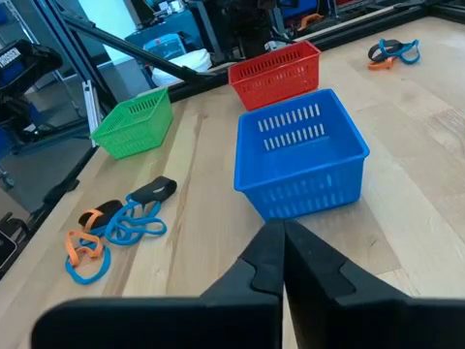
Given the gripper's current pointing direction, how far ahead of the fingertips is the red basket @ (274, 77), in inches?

16.7 in from the fingertips.

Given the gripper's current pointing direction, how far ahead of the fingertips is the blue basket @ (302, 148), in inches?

10.8 in from the fingertips.

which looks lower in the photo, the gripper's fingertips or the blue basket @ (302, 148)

In the photo, the gripper's fingertips appear lower than the blue basket @ (302, 148).

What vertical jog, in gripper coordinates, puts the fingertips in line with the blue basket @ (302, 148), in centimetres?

It's 4.6 cm down in the gripper's frame.

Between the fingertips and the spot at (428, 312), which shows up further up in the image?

The fingertips are further up in the image.

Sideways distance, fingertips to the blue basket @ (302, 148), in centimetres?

For the blue basket @ (302, 148): 4.7 cm right.

